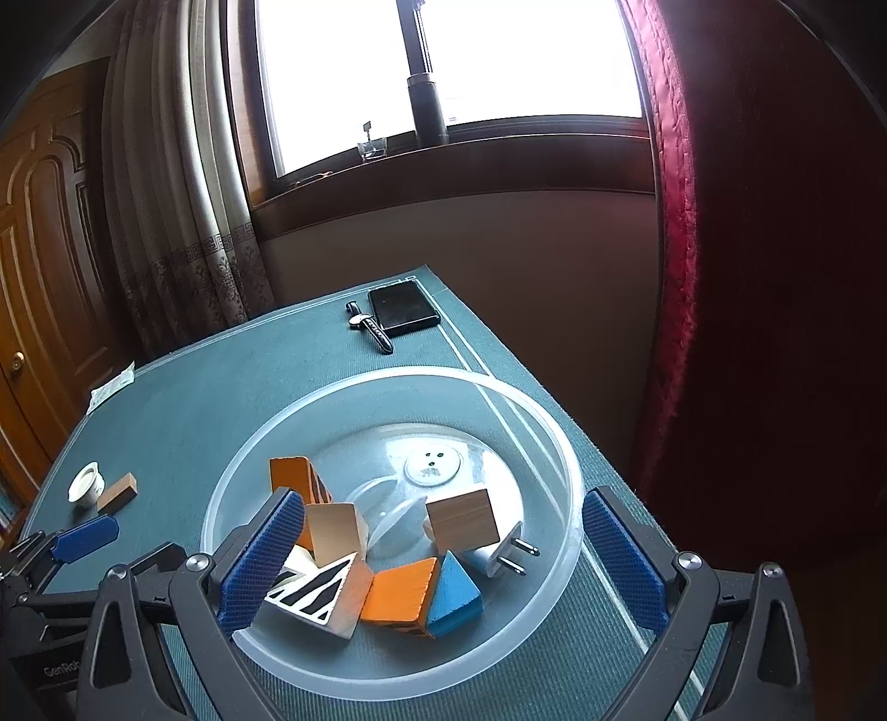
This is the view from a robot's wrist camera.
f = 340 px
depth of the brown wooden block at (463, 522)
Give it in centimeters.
15.0 cm
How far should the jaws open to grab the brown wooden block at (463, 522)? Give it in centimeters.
2.9 cm
